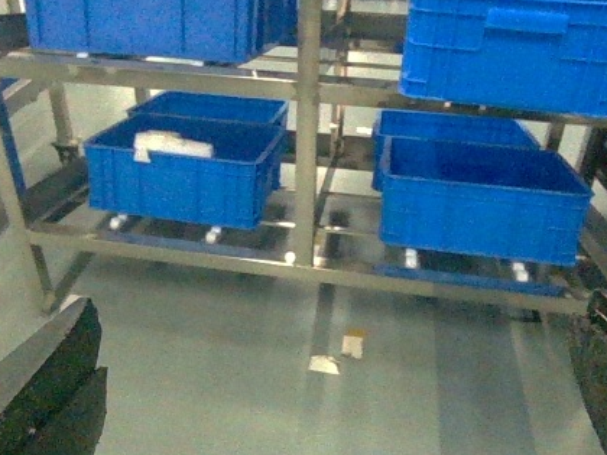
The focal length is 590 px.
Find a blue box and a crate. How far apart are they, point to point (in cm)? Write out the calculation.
Blue box: pixel (512, 202), depth ≈ 120.7 cm
Crate: pixel (541, 42), depth ≈ 81.9 cm
Offset across the image ≈ 26.7 cm
Depth offset = 120.7 - 81.9 = 38.8 cm
Straight-line distance = √(offset across the image² + depth offset²) = √(26.7² + 38.8²) = 47.1 cm
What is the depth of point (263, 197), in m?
1.390
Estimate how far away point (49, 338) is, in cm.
8.4
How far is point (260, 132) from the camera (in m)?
1.561
